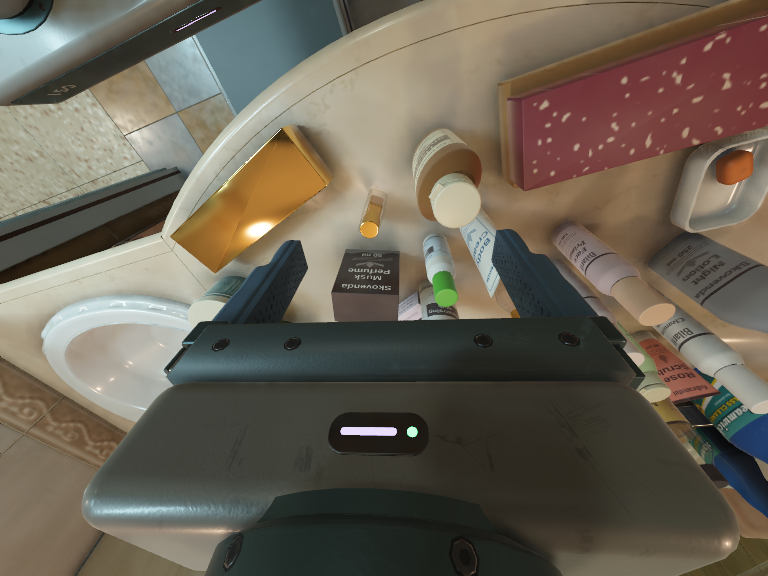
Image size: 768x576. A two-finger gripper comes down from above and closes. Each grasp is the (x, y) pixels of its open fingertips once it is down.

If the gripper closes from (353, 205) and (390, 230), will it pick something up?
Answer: Yes

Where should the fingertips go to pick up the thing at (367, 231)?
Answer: [[355, 216], [388, 220]]

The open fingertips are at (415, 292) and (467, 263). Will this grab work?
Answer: Yes

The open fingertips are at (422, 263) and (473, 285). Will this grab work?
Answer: Yes

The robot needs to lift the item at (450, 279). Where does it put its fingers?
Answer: [[423, 284], [462, 275]]

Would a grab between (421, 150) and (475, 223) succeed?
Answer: Yes

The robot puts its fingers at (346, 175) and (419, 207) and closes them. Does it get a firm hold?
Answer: No

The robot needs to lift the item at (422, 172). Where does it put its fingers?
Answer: [[412, 214], [488, 159]]

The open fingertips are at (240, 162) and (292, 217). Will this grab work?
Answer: Yes

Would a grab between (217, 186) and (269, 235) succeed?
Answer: Yes

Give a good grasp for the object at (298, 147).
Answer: [[225, 176], [277, 229]]

